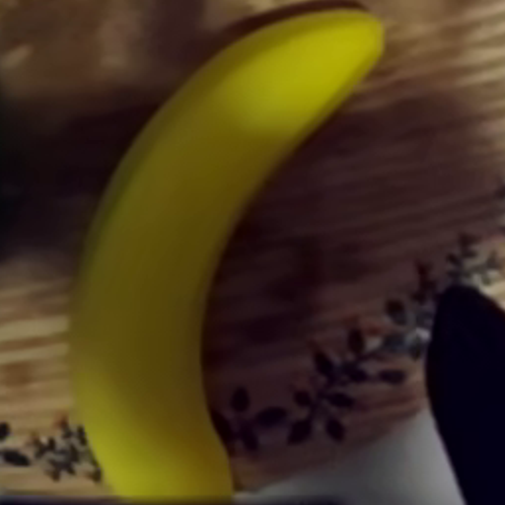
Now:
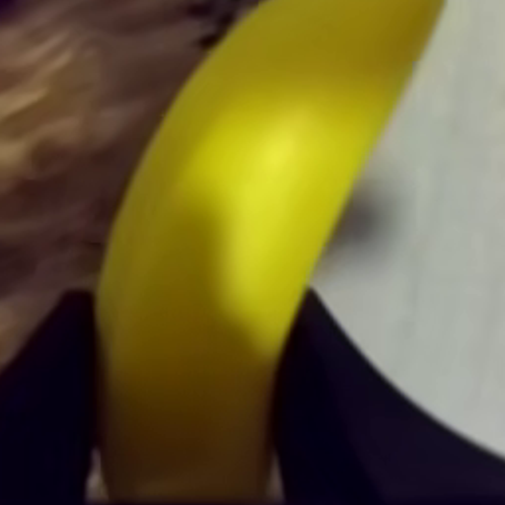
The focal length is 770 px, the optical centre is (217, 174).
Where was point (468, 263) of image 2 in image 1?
out of view
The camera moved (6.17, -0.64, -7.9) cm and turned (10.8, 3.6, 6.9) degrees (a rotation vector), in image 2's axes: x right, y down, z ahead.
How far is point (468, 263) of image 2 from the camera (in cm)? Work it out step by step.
Match in image 1: out of view, so can't triangulate
Depth ≈ 28.0 cm
